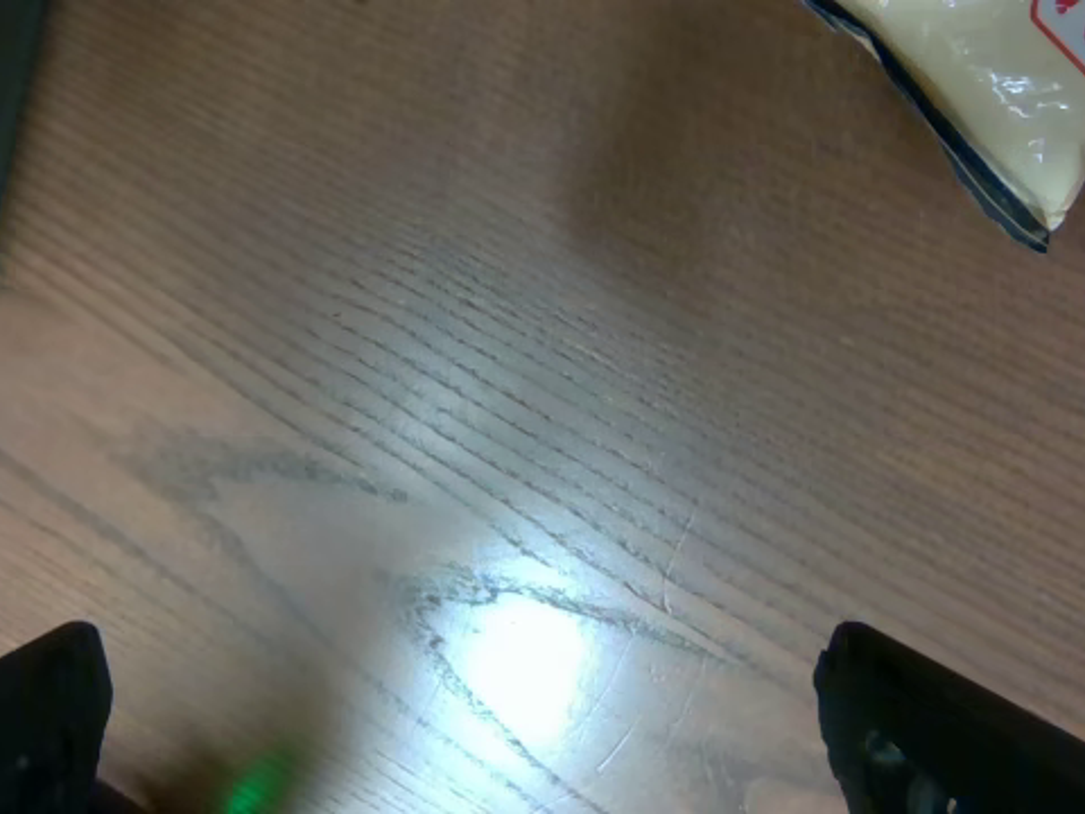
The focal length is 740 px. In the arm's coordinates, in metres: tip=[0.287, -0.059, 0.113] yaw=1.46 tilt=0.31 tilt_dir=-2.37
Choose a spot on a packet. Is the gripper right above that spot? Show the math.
Packet: at (1034, 78)
Spot straight below the gripper: (556, 415)
Offset right in the image ~ 0.087 m
Offset up in the image ~ 0.082 m
Image right, in the arm's axes = (cos(yaw), sin(yaw)) = (cos(1.46), sin(1.46)) = (0.111, 0.994)
Image up, in the arm's axes = (-sin(yaw), cos(yaw)) = (-0.994, 0.111)
Move = offset right * image right + offset up * image up = 0.087 * (0.111, 0.994) + 0.082 * (-0.994, 0.111) = (-0.072, 0.096) m
New position = tip + move = (0.287, -0.059) + (-0.072, 0.096) = (0.215, 0.037) m
Distance to move = sqrt((-0.072)**2 + 0.096**2) = 0.120 m
Lined up (within 0.02 m)? 0.120 >= 0.02, so no
